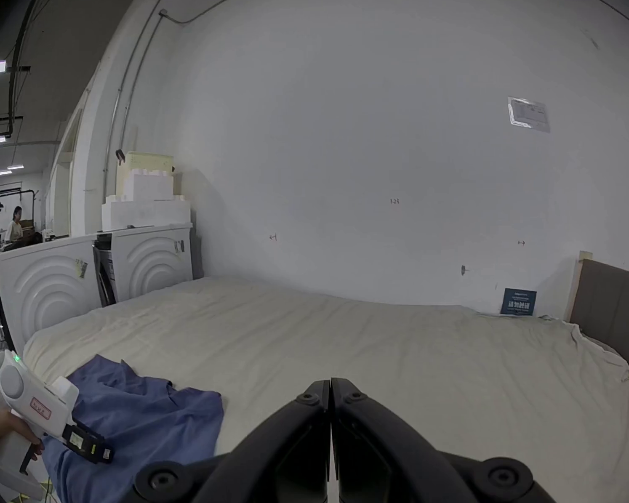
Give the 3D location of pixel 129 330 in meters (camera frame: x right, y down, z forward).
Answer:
(-0.654, 0.249, 0.645)

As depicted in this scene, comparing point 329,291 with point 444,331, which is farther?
point 329,291

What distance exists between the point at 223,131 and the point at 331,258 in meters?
1.124

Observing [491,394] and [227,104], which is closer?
[491,394]

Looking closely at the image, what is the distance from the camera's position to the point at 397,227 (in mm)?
1045

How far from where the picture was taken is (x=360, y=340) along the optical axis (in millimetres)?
665

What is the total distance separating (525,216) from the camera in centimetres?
78.4

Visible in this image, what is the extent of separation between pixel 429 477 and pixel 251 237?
1.426 m

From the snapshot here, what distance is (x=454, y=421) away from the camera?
31.7cm

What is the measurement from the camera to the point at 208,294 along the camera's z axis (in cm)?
108.3

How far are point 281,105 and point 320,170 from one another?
1.632 feet

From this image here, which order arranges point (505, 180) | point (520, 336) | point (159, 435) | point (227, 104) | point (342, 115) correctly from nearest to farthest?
point (159, 435) < point (520, 336) < point (505, 180) < point (342, 115) < point (227, 104)

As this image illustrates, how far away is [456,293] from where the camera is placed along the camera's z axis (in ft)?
3.119

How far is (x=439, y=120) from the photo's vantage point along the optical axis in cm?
90.6

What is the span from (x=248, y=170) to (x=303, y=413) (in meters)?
1.459

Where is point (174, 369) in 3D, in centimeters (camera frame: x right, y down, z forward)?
(-35.4, 27.9, 48.3)

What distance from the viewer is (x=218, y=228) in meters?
1.515

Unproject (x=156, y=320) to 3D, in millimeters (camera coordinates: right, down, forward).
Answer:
(-592, 235, 745)

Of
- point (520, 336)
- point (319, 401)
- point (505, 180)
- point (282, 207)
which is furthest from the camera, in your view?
point (282, 207)

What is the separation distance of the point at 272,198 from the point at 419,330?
1005 mm

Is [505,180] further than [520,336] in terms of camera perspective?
Yes

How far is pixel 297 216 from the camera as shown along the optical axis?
4.119 feet

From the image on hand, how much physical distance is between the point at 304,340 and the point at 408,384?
328 mm
